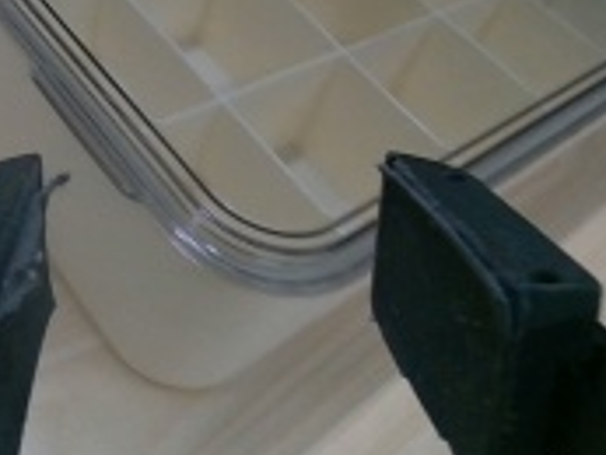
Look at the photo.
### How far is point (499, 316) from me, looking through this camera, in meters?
about 0.076 meters

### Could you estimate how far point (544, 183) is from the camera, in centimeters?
about 34.9 centimeters

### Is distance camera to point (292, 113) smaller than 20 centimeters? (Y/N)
N

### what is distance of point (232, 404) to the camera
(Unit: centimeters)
about 22.8 centimeters

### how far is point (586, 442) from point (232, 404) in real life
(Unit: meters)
about 0.161 meters

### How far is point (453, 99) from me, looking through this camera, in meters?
about 0.313 meters

